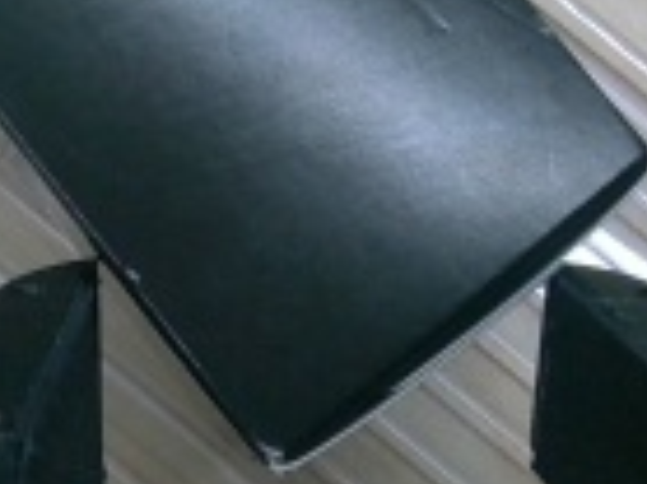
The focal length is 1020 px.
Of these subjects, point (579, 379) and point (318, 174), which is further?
point (318, 174)

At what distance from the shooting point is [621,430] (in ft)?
0.288

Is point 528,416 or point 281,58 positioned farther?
point 528,416

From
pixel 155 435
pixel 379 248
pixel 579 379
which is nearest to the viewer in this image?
pixel 579 379

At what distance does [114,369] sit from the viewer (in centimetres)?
14.6

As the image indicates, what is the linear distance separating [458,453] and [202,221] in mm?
61

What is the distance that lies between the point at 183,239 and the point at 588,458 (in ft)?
0.155

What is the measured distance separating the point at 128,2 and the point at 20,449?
0.211 feet

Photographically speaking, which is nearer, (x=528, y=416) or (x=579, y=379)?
(x=579, y=379)

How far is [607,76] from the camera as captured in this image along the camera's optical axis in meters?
0.166

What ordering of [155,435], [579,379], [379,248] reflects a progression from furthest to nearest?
[155,435], [379,248], [579,379]

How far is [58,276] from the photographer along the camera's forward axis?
95mm

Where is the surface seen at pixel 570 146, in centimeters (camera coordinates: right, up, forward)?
(2.8, 1.1, 11.9)

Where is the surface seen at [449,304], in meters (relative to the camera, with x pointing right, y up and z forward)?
(0.014, -0.007, 0.114)

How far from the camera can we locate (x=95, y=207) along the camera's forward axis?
3.92 inches

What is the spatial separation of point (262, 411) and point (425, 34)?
0.048 meters

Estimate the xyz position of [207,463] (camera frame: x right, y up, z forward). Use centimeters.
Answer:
(-1.7, -3.2, 14.6)

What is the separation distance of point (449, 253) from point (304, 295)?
17mm

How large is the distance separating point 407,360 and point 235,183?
0.028 metres

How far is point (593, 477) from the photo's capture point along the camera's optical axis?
0.093 meters

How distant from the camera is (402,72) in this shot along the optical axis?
12.0 centimetres

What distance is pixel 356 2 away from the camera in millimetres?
121

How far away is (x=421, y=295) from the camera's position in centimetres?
11.6
